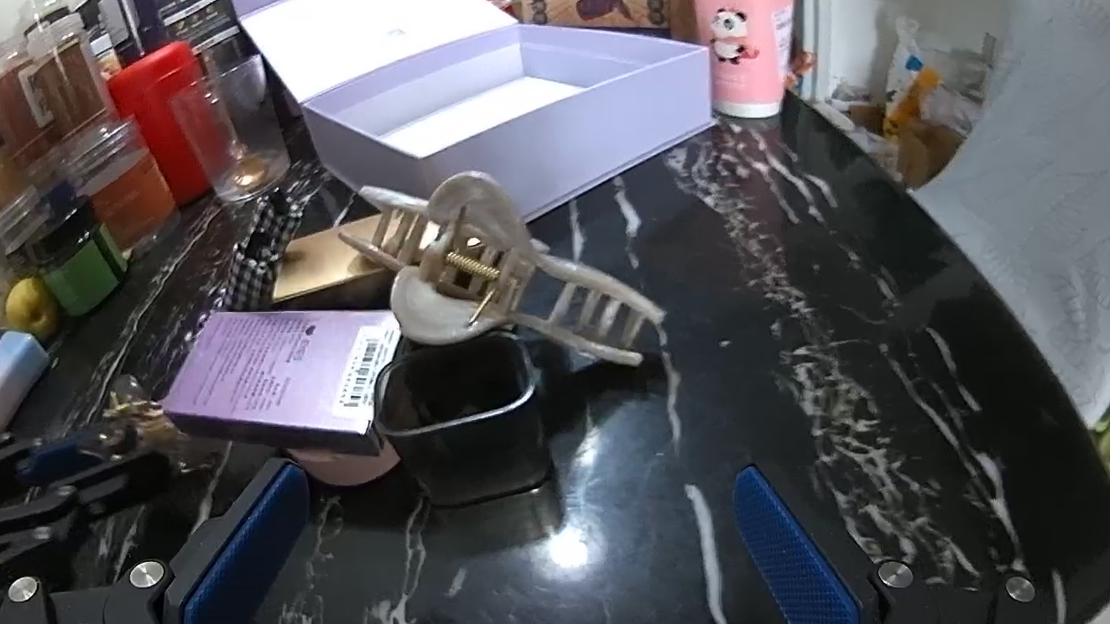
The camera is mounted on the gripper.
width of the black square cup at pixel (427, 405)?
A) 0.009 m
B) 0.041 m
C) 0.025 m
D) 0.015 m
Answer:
B
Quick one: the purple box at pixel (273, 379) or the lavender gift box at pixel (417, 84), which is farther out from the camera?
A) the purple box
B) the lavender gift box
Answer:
B
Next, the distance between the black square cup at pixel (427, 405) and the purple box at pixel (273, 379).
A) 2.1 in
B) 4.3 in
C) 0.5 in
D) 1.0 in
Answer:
A
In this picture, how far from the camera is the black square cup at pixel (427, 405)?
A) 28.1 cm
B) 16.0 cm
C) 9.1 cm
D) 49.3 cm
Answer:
B
